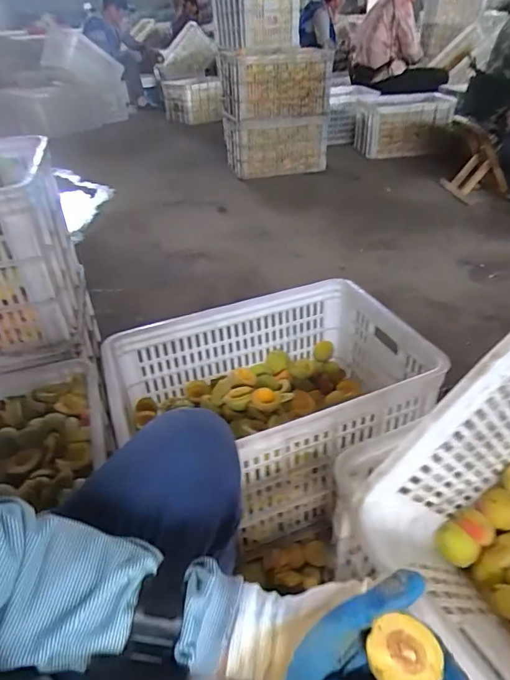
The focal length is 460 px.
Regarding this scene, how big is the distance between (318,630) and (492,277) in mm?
1555

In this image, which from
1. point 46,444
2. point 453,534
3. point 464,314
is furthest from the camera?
point 464,314

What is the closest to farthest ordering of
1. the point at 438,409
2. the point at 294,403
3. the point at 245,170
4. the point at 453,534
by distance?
the point at 438,409, the point at 453,534, the point at 294,403, the point at 245,170

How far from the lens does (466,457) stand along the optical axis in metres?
0.529

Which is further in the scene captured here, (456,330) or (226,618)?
(456,330)

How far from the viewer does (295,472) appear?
0.714 meters

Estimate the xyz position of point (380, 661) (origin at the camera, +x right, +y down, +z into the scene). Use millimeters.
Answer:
(83, 213, 302)

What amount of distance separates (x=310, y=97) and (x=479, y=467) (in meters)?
2.210

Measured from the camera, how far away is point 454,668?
308 millimetres

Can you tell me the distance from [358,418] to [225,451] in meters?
0.271

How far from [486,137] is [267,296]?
1718 millimetres

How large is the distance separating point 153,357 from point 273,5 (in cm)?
200.8

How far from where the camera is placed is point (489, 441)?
1.767 ft

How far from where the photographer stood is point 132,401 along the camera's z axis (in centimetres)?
91.9

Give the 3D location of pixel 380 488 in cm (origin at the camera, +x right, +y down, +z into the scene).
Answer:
(13.0, 15.3, 47.0)

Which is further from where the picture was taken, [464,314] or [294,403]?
[464,314]

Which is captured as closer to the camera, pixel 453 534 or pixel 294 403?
pixel 453 534

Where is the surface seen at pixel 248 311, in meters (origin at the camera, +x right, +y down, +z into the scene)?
(-0.013, -0.058, 0.930)

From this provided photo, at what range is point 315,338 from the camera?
104.0 cm

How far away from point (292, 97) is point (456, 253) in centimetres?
111.0

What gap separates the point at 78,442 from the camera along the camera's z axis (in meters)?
0.653

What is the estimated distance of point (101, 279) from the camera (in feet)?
4.969

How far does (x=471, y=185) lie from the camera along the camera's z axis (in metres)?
2.236
